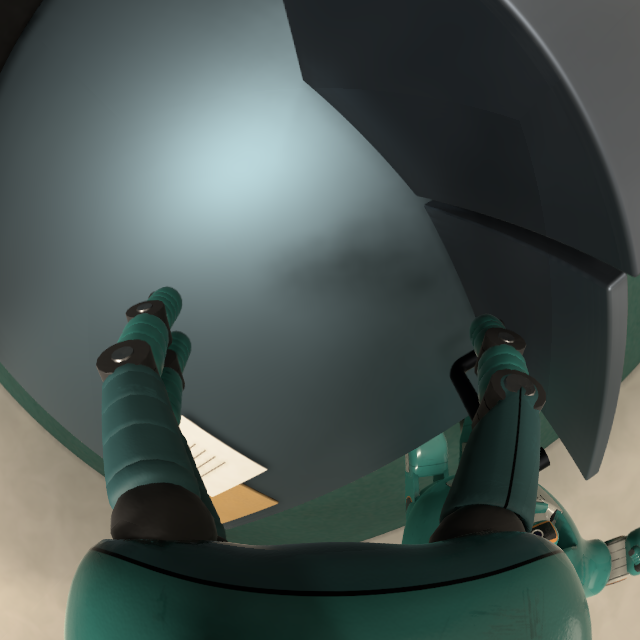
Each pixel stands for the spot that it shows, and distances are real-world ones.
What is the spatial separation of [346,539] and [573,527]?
262.9 cm

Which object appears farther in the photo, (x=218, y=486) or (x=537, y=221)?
(x=218, y=486)

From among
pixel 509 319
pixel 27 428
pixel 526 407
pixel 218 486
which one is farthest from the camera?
pixel 27 428

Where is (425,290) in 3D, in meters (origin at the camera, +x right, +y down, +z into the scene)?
(0.115, -0.032, 0.308)

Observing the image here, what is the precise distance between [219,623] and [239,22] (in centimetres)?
36.7

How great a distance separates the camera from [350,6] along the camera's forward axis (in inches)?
2.42

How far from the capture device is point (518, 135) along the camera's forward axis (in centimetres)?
6.2

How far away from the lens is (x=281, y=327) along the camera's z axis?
1.088 ft

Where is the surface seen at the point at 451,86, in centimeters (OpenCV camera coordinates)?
(4.3, -7.7, 6.9)

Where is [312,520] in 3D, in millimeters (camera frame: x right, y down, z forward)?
(-63, 1671, 2070)

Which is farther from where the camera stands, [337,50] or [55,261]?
[55,261]

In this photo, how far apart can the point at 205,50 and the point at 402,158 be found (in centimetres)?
22.8

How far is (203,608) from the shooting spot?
19mm

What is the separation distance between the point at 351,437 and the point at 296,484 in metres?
0.169

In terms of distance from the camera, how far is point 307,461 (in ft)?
1.467

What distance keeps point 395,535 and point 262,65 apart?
3038mm

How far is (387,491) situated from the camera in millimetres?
1831

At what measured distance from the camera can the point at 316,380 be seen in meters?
0.366

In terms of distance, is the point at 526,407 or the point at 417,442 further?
the point at 417,442

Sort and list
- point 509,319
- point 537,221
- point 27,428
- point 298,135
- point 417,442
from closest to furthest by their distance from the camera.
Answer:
point 537,221, point 509,319, point 298,135, point 417,442, point 27,428

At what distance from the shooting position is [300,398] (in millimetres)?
381

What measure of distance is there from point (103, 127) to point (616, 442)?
9.159 ft

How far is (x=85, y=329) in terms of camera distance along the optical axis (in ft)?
1.115
